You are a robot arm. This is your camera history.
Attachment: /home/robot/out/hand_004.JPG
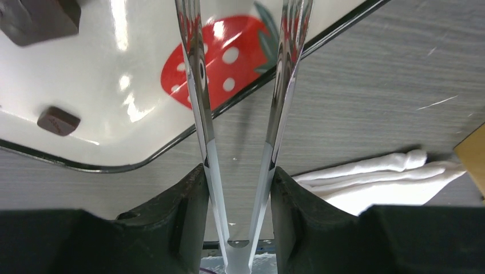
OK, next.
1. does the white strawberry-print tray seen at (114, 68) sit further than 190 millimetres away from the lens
no
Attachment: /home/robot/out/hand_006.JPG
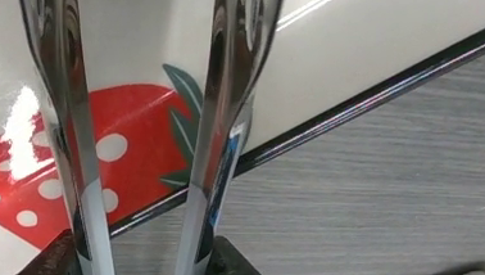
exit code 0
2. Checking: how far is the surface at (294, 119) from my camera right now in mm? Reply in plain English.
From the lens, the surface at (294, 119) is about 126 millimetres away.
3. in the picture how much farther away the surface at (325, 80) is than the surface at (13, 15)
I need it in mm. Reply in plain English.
Along the viewing axis, the surface at (325, 80) lies beyond the surface at (13, 15) by 22 millimetres.
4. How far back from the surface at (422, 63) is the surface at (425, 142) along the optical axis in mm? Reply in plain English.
The surface at (425, 142) sits deeper in the scene than the surface at (422, 63), by 55 millimetres.
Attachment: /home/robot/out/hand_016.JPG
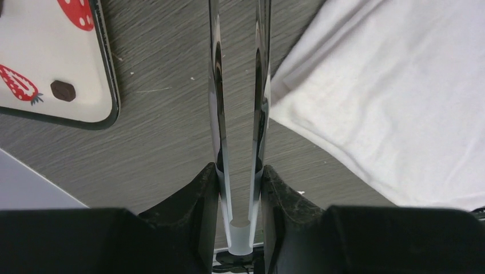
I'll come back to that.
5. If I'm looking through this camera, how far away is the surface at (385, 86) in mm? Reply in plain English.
From the look of it, the surface at (385, 86) is 177 millimetres from the camera.
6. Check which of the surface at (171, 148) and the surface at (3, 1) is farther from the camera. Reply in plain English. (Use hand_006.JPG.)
Of the pair the surface at (171, 148) and the surface at (3, 1), the one farther out is the surface at (171, 148).
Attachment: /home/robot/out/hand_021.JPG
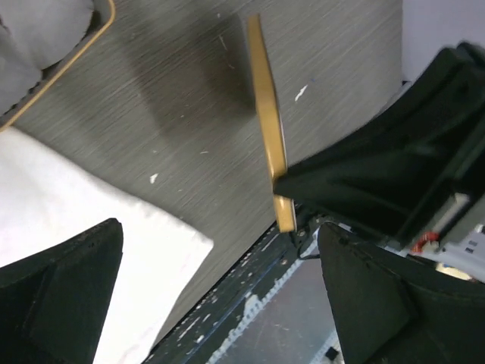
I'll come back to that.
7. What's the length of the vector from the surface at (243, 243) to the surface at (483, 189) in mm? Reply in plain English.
Between the surface at (243, 243) and the surface at (483, 189), the distance is 330 millimetres.
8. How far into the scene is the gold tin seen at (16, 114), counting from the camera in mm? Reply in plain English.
The depth of the gold tin seen at (16, 114) is 184 millimetres.
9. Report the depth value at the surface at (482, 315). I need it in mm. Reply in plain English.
Along the camera's viewing axis, the surface at (482, 315) is 56 millimetres out.
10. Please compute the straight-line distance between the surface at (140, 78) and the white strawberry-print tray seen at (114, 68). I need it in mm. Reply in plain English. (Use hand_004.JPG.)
Taking depth into account, the surface at (140, 78) and the white strawberry-print tray seen at (114, 68) are 13 millimetres apart.
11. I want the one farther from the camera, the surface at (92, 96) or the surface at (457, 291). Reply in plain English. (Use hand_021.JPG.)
Given the surface at (92, 96) and the surface at (457, 291), the farther one from the lens is the surface at (92, 96).
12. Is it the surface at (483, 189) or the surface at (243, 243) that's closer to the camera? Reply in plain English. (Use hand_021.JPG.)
Between the surface at (483, 189) and the surface at (243, 243), the one closer to the camera is the surface at (483, 189).
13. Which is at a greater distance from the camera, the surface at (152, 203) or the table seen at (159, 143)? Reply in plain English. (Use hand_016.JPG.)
Comparing how far the surface at (152, 203) and the table seen at (159, 143) are from the camera, the farther is the surface at (152, 203).
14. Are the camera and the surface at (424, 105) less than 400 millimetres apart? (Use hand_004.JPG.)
yes
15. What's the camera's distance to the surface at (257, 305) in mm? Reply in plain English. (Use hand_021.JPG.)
From where the picture was taken, the surface at (257, 305) is about 529 millimetres away.
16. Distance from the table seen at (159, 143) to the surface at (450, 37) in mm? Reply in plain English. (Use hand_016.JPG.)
The vector from the surface at (450, 37) to the table seen at (159, 143) has a length of 265 millimetres.
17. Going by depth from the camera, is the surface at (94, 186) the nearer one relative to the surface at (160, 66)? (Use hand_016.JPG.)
no
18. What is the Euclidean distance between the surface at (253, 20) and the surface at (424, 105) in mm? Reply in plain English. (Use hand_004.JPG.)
The distance of the surface at (253, 20) from the surface at (424, 105) is about 148 millimetres.
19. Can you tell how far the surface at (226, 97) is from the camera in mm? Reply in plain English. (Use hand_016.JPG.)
The estimated depth of the surface at (226, 97) from the camera is 228 millimetres.
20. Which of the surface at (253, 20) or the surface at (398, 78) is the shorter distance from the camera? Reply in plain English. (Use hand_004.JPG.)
Of the surface at (253, 20) and the surface at (398, 78), the one in front from the camera's view is the surface at (253, 20).
